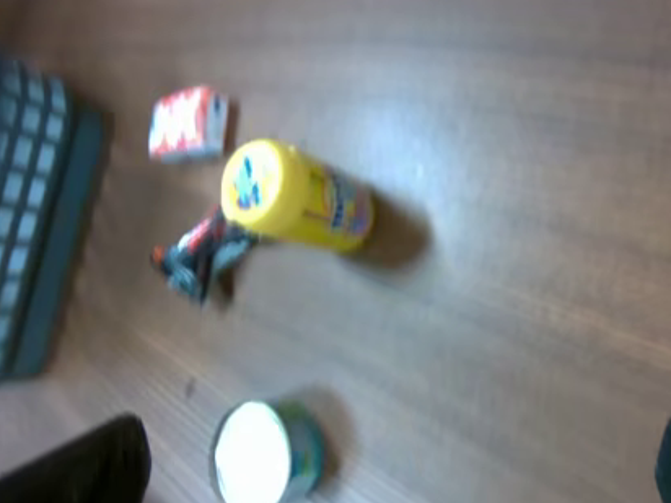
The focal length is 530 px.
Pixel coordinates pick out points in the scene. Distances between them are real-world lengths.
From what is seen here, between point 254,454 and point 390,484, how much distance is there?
9.2 centimetres

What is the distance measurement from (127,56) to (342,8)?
12.09 inches

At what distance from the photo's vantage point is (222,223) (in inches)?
17.05

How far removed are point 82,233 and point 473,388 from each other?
0.48 meters

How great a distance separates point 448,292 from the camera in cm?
33.0

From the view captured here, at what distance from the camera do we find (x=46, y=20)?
77.0 centimetres

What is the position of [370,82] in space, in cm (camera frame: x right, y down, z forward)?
(2.7, -12.8, 39.6)

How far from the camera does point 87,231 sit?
0.61 metres

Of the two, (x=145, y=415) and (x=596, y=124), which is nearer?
(x=596, y=124)

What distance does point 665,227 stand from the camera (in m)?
0.26

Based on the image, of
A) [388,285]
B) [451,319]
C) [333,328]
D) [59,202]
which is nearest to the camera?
[451,319]

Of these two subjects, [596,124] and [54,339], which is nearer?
[596,124]

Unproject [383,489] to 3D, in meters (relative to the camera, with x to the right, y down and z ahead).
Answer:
(0.032, 0.152, 0.338)

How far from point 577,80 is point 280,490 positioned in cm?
31.3

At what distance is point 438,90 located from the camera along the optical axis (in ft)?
1.17

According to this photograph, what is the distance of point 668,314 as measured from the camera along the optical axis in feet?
0.82

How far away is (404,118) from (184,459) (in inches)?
13.02

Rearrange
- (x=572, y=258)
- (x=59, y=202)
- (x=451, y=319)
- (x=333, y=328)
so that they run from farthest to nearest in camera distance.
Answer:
(x=59, y=202)
(x=333, y=328)
(x=451, y=319)
(x=572, y=258)

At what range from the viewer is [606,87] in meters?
0.29

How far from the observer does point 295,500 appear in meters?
0.36

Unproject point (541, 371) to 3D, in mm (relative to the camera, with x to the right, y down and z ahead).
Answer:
(117, 68, 286)

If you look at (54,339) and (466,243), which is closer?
(466,243)
